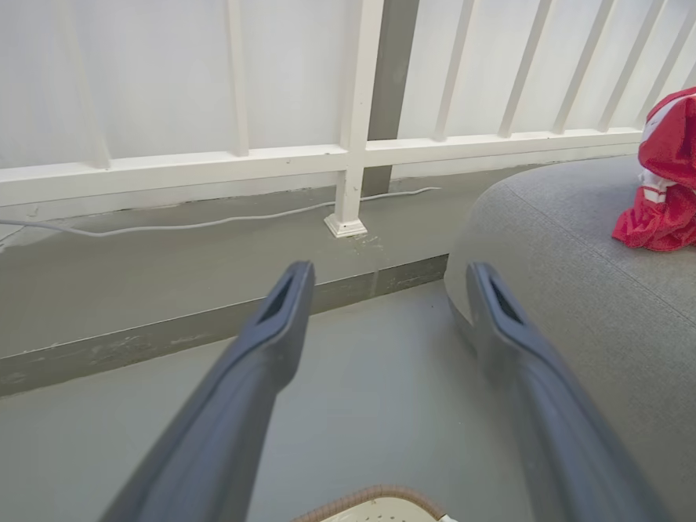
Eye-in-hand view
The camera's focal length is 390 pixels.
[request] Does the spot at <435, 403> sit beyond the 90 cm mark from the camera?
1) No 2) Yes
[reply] 1
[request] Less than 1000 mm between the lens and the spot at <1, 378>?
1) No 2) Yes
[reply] 2
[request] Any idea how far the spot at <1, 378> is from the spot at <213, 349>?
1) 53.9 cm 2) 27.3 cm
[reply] 2
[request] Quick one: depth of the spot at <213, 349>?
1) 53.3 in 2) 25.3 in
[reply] 2
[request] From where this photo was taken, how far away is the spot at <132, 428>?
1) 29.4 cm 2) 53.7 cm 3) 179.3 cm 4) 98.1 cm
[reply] 2
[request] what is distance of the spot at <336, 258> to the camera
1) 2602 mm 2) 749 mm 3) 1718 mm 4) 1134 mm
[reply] 2
